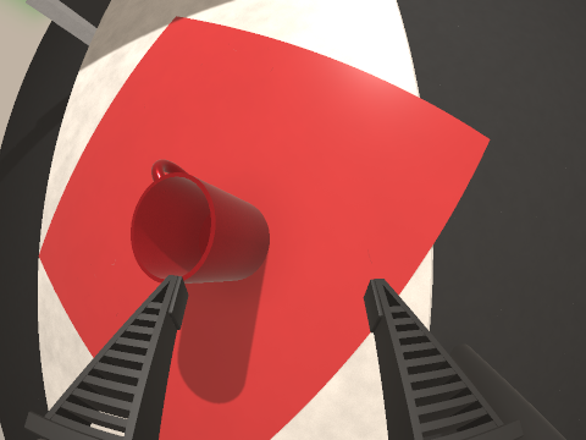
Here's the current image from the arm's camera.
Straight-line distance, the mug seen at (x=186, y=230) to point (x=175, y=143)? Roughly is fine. About 4 in.
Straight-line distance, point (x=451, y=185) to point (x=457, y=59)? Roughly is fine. About 51 in.
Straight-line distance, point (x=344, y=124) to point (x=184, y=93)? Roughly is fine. About 7 in.
